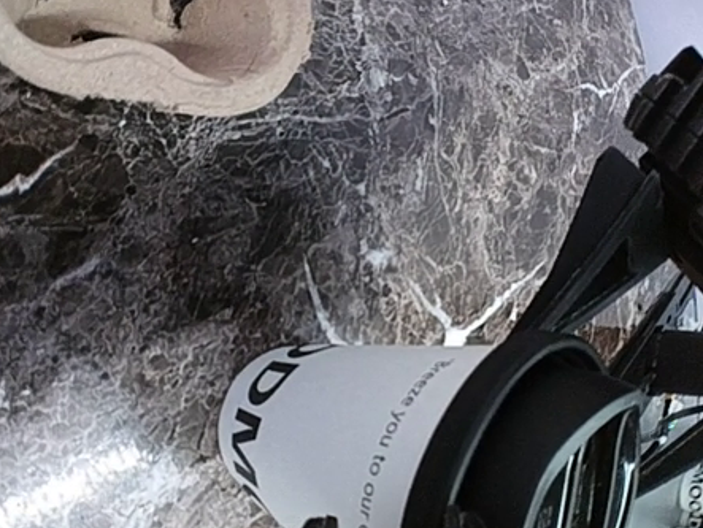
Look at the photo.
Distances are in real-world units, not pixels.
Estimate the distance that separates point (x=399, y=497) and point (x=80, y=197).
They're about 124 mm apart.
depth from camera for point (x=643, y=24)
It's 543 mm away.
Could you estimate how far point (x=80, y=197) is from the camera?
I'd estimate 152 mm.
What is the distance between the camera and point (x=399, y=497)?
Around 106 mm.
